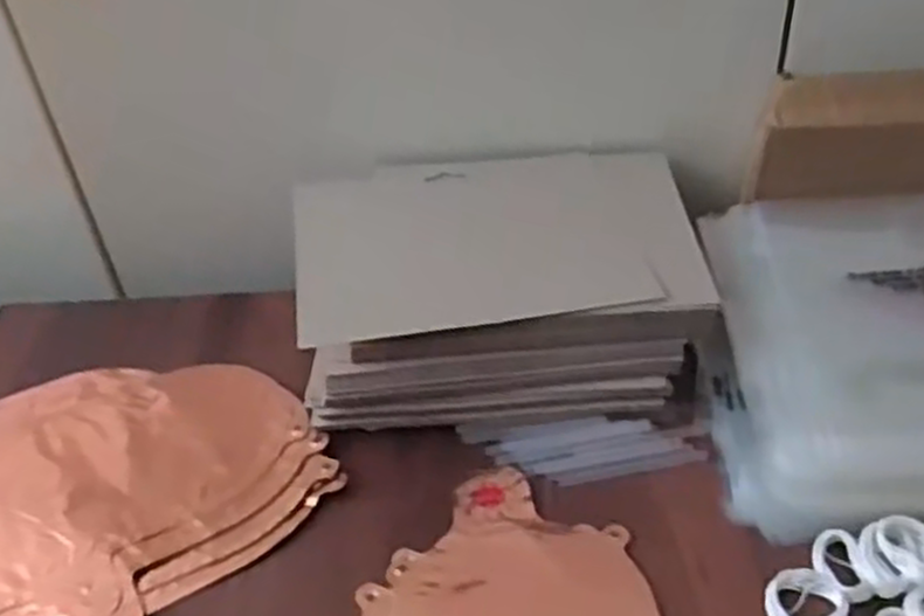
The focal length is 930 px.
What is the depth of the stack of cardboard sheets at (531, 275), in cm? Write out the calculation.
Endpoints: (297, 308), (714, 280)
True size ~ 25.2 cm
Size in the image = sqrt((714 - 297)**2 + (308 - 280)**2) = 418 px
Depth = focal length * true size / size in the image = 930 * 25.2 / 418 = 56.1 cm
